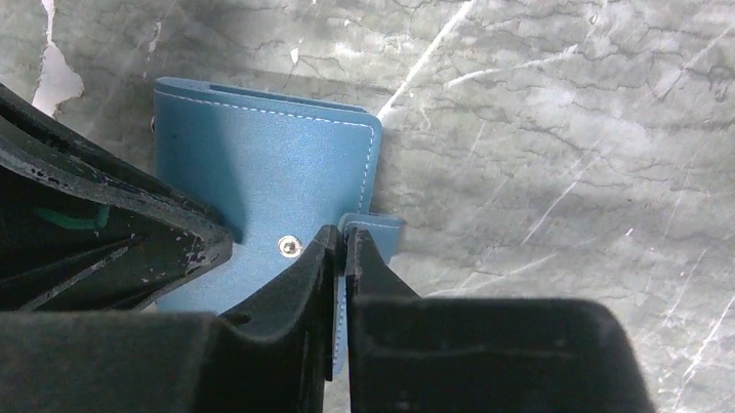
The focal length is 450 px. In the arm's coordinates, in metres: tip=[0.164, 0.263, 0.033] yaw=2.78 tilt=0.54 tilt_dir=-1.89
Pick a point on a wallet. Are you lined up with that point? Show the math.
Wallet: at (273, 155)
Going straight down, the gripper lands at: (351, 209)
Gap right in the picture ≈ -0.026 m
Gap up in the picture ≈ 0.026 m
Picture right, in the arm's axes = (cos(yaw), sin(yaw)) = (cos(2.78), sin(2.78)) = (-0.935, 0.354)
Picture up, in the arm's axes = (-sin(yaw), cos(yaw)) = (-0.354, -0.935)
Move = gap right * picture right + gap up * picture up = -0.026 * (-0.935, 0.354) + 0.026 * (-0.354, -0.935) = (0.015, -0.034) m
Target = tip + move = (0.164, 0.263) + (0.015, -0.034) = (0.179, 0.229) m
Length of the move = sqrt(0.015^2 + (-0.034)^2) = 0.037 m
Lined up (within 0.02 m)? 0.037 >= 0.02, so no
